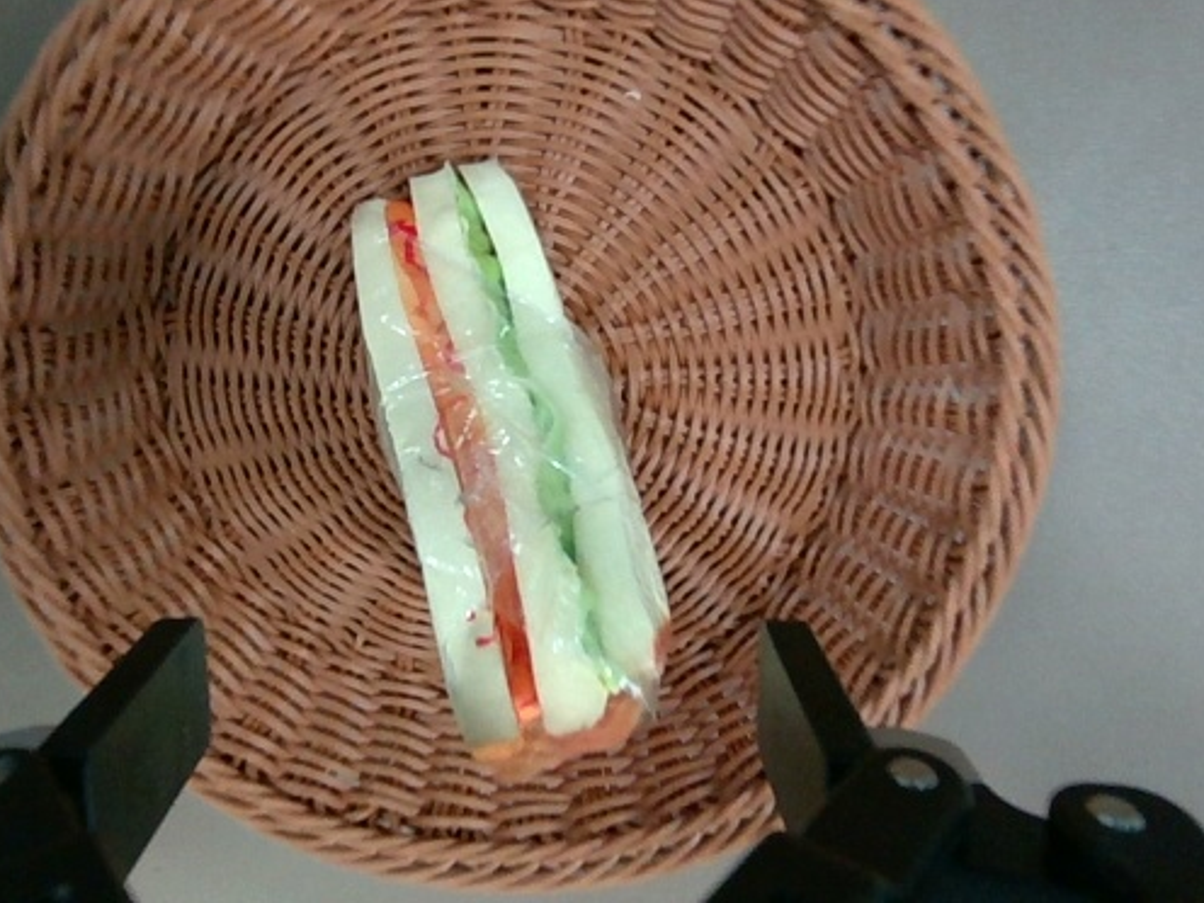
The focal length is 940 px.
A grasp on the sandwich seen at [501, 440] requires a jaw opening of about 5.2 centimeters.
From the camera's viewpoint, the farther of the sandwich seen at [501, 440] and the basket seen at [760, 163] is the basket.
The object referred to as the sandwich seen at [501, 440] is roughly 14.9 centimeters long.
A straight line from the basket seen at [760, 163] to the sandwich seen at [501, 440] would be 11.8 centimeters long.
